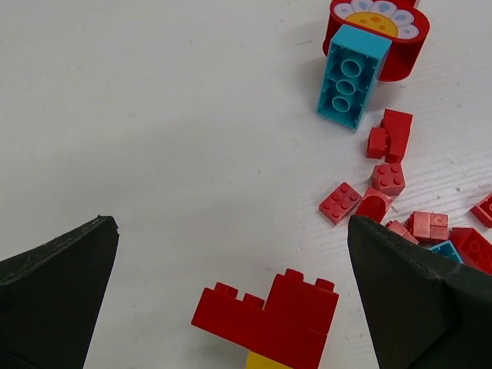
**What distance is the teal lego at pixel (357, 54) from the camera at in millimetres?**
About 230 millimetres

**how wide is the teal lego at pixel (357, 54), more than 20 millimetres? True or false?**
True

